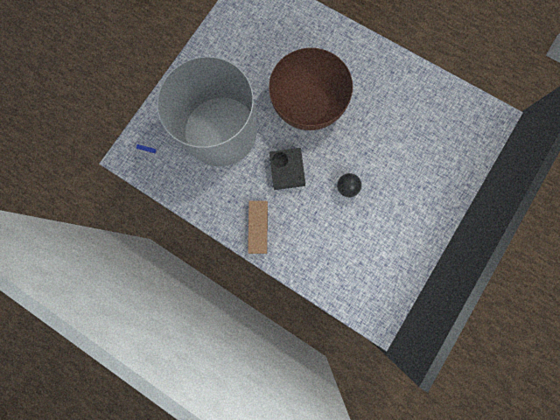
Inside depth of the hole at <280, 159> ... 1.1 in
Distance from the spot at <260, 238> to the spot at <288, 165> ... 9.0 in
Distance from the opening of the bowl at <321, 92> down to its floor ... 4.3 in
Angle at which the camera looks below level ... 81 deg
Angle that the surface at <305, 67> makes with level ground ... 57 deg
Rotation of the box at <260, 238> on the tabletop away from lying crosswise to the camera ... 90 deg
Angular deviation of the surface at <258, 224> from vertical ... 90 deg
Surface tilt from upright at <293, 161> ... 90 deg
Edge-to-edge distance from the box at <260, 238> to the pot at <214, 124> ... 5.1 in
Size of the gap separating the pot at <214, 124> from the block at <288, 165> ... 2.3 in
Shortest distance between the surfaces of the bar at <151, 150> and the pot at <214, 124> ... 3.8 in
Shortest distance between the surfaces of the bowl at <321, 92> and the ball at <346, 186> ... 5.8 in
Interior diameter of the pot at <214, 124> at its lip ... 9.6 in
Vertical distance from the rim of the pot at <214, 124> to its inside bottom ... 8.0 in
